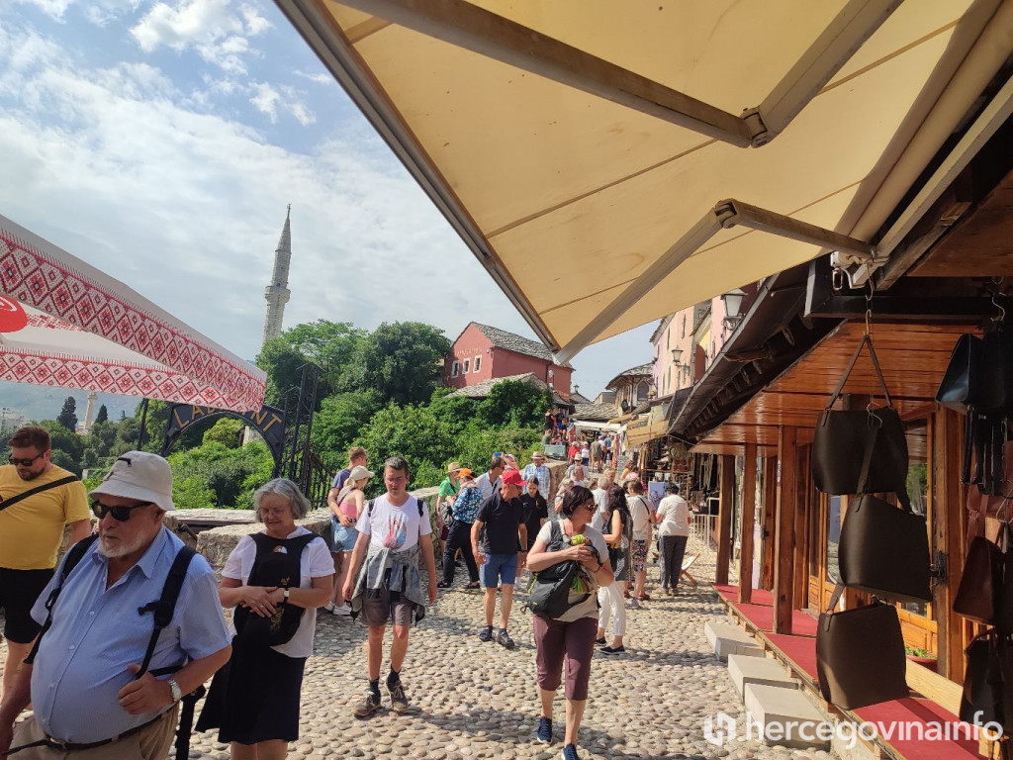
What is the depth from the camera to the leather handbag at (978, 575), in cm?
233.6
